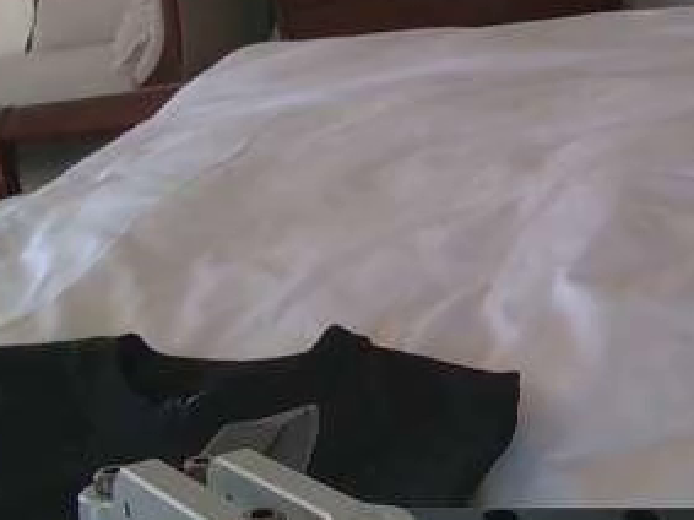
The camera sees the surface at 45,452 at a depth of 61.7 cm.
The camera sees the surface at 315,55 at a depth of 149.6 cm.
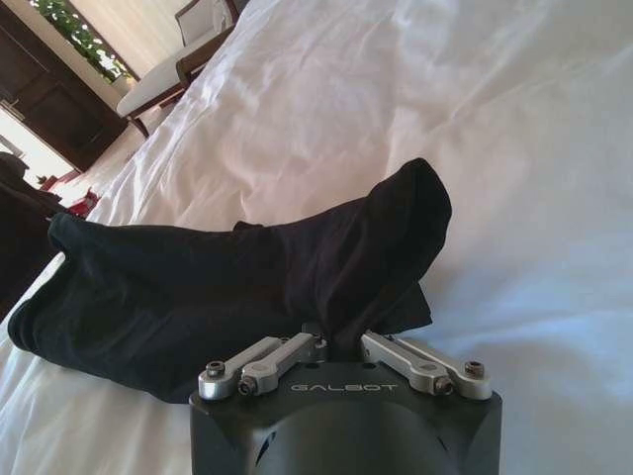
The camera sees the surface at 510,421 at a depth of 16.7 cm.
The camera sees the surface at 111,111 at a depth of 484.9 cm.
